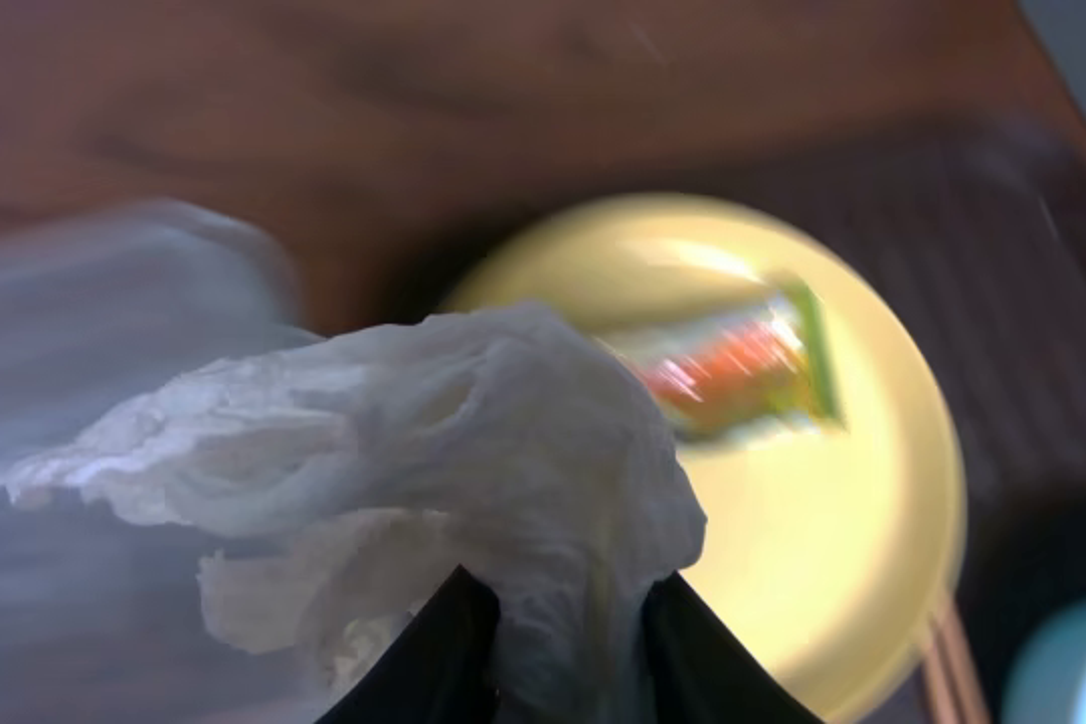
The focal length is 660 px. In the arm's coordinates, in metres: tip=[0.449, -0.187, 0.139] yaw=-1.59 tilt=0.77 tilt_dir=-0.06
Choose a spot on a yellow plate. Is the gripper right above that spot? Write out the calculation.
Yellow plate: at (821, 574)
Where the gripper would land: (536, 582)
Error right in the picture ≈ 0.100 m
Error up in the picture ≈ 0.003 m
Picture right, in the arm's axes = (cos(yaw), sin(yaw)) = (cos(-1.59), sin(-1.59)) = (-0.019, -1.000)
Picture up, in the arm's axes = (-sin(yaw), cos(yaw)) = (1.000, -0.019)
Move = error right * picture right + error up * picture up = 0.100 * (-0.019, -1.000) + 0.003 * (1.000, -0.019) = (0.001, -0.100) m
New position = tip + move = (0.449, -0.187) + (0.001, -0.100) = (0.450, -0.287) m
Length of the move = sqrt(0.001^2 + (-0.100)^2) = 0.100 m
Lined up (within 0.02 m)? 0.100 >= 0.02, so no
